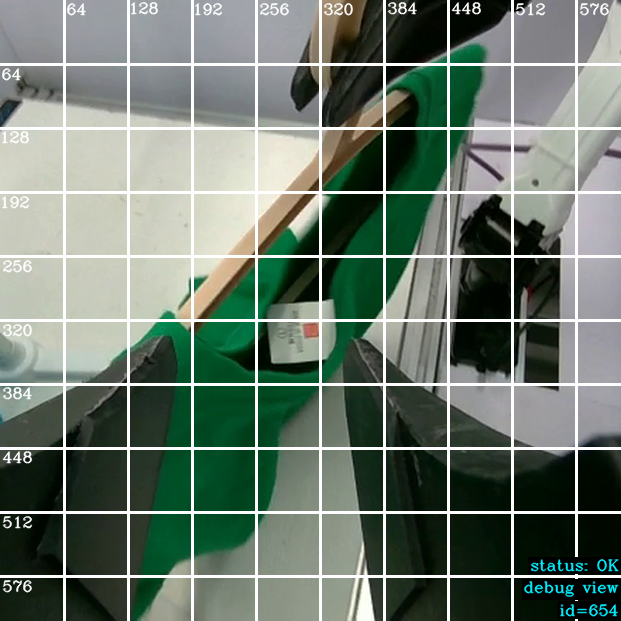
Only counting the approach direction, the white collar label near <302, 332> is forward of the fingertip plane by 3 inches.
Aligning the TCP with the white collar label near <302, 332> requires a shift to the right.
